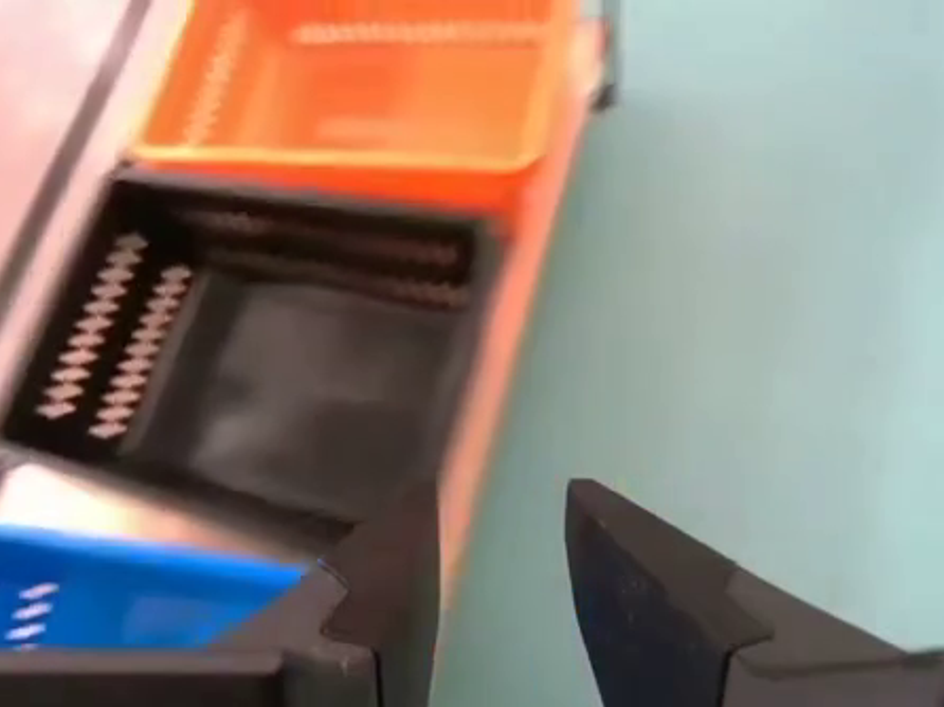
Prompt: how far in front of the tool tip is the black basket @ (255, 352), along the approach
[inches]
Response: roughly 7.0 inches

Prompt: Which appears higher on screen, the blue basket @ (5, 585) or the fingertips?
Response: the fingertips

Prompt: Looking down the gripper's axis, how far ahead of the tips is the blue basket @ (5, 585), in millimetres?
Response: roughly 95 millimetres

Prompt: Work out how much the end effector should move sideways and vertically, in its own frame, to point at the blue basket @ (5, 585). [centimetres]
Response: left by 15.7 centimetres and down by 8.5 centimetres

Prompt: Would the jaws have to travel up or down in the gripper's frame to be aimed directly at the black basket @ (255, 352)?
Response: down

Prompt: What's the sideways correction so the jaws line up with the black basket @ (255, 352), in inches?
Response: left by 3.5 inches

